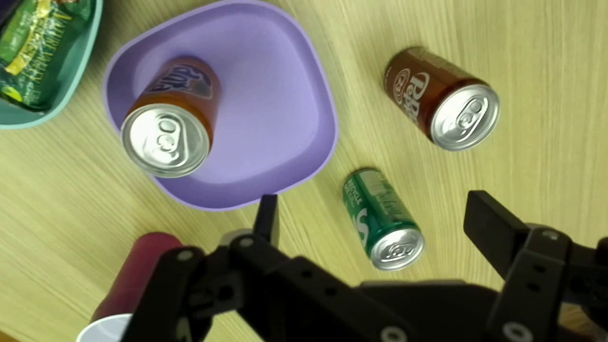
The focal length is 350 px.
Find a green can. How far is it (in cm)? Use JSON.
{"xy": [379, 213], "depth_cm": 33.0}
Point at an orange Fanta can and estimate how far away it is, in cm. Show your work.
Location: (189, 95)
Edge pixels: (143, 91), (212, 145)
Size in the image = √((212 − 143)² + (145 − 91)²) = 88 px
Actual size ≈ 5.6 cm
Distance = focal length × actual size / size in the image = 350 × 5.6 / 88 = 22.3 cm
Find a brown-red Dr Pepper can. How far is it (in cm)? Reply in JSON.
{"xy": [430, 90], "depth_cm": 26.1}
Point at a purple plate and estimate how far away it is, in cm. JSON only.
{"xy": [270, 104], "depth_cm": 33.6}
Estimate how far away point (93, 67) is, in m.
0.29
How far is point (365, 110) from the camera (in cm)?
35.8
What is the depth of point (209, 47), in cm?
29.8
